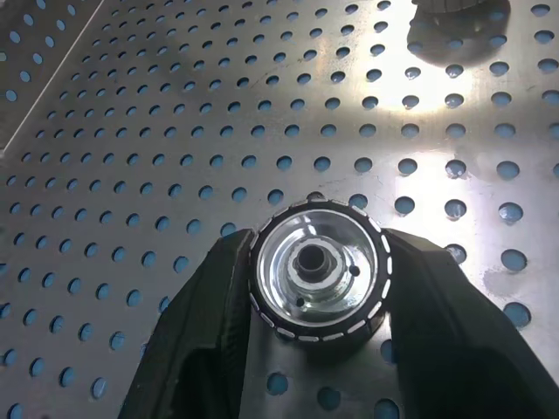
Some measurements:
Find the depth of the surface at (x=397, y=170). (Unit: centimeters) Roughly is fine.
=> 12 cm
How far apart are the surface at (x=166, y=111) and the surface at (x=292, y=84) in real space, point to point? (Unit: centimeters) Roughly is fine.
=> 6 cm
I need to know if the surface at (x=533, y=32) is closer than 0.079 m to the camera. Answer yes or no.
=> No
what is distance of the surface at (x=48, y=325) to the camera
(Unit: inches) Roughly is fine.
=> 5 in
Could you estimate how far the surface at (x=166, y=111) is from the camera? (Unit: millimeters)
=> 168 mm
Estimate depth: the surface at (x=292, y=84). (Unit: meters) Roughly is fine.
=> 0.15 m
